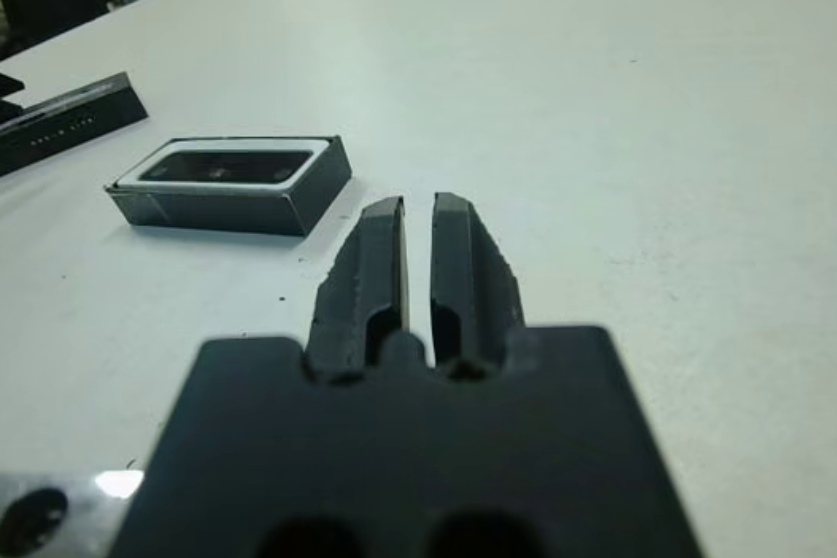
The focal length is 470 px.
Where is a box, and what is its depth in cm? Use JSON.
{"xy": [270, 185], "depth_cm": 19.5}
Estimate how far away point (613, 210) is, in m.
0.175
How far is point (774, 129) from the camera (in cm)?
19.3
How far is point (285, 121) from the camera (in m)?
0.301
